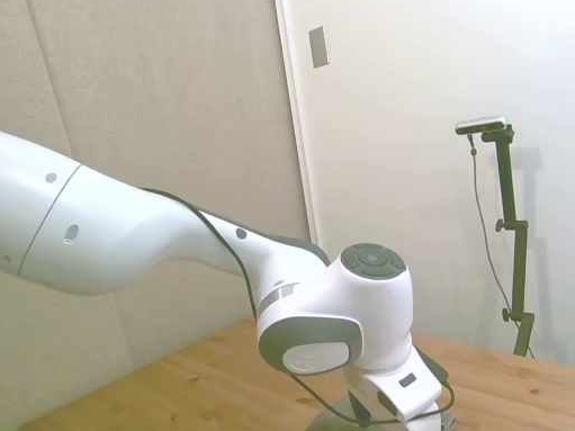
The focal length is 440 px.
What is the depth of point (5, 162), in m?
0.33
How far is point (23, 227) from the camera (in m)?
0.33
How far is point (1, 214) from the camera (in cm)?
32.6
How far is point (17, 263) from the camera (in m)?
0.35
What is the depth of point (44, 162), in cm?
34.9
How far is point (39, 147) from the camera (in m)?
0.36
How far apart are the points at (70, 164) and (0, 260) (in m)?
0.09
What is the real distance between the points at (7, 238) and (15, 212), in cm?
2.1
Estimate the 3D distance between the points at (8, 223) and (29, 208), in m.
0.02
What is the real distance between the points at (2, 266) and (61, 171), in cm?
8.8
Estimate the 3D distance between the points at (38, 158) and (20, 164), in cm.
1.6
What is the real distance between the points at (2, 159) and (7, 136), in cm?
3.0
